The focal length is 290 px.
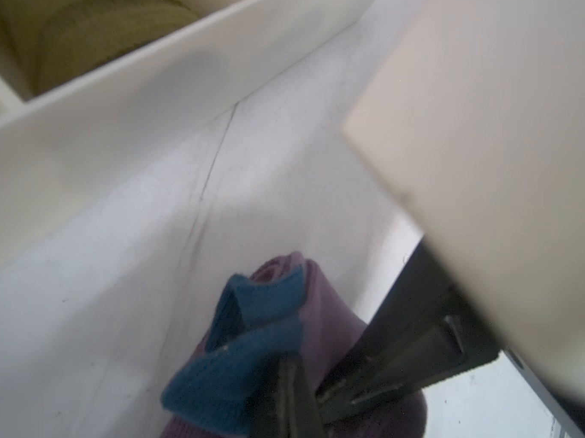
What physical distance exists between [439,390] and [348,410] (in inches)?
3.99

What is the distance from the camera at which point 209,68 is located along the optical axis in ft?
0.286

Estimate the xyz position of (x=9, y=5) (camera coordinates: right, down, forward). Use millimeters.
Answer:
(-64, -45, 62)

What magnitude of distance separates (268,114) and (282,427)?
5.20 inches

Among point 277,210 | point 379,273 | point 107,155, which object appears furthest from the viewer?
point 379,273

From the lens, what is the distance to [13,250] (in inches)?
3.53

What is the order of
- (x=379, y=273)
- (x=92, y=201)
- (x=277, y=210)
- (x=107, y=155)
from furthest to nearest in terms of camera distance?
(x=379, y=273) → (x=277, y=210) → (x=92, y=201) → (x=107, y=155)

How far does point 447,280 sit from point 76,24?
114 millimetres

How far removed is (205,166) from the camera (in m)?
0.133

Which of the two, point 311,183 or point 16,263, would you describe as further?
point 311,183

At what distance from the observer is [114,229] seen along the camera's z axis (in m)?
0.111

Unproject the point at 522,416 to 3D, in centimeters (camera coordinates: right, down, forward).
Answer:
(16.3, 13.1, 21.2)

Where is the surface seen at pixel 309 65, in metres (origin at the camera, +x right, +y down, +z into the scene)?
(0.010, -0.090, 0.175)

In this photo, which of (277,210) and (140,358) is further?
(277,210)

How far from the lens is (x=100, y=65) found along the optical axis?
66 millimetres

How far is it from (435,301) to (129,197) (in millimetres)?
117

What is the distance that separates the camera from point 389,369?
11.5cm

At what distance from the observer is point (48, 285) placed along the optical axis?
9.9 cm

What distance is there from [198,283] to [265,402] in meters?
0.062

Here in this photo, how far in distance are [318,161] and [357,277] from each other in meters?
0.066

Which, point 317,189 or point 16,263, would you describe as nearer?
point 16,263

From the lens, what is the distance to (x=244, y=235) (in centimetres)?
13.6

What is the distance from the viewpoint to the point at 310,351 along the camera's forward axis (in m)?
0.096
